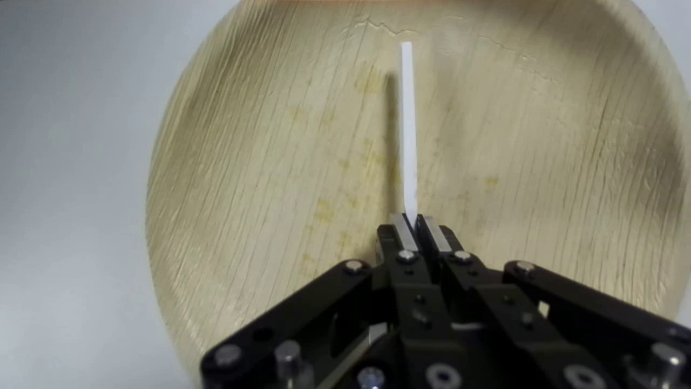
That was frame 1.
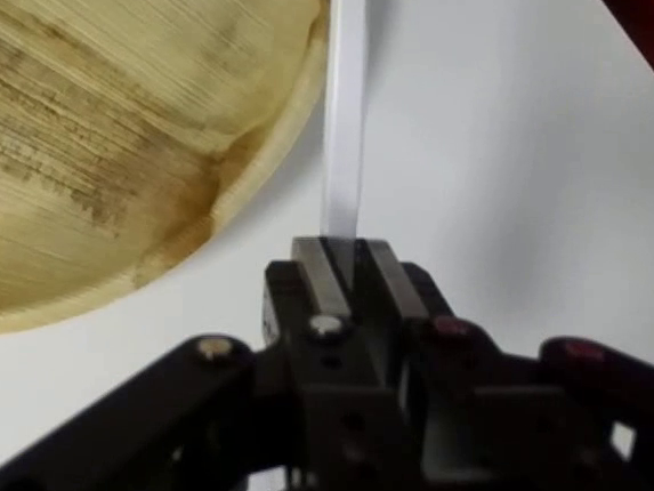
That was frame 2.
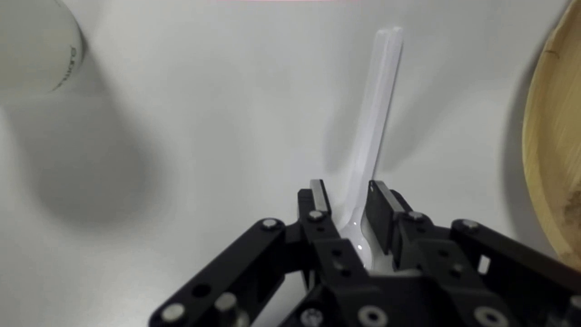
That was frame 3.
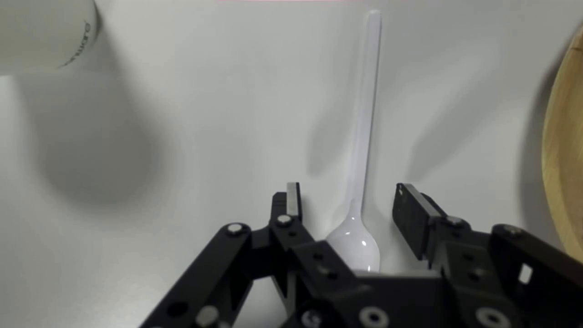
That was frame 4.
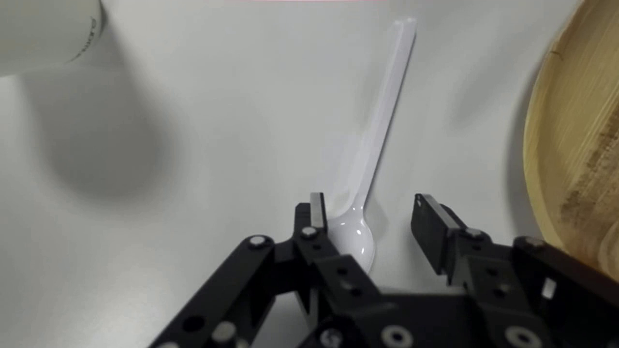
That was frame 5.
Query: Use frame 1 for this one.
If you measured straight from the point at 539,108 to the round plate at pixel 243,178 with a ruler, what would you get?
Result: 14.9 centimetres or so.
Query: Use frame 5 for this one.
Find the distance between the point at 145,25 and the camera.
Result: Depth: 17.0 centimetres.
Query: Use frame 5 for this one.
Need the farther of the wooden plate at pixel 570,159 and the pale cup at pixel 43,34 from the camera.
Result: the wooden plate
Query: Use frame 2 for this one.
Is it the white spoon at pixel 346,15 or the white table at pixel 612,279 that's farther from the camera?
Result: The white table is farther.
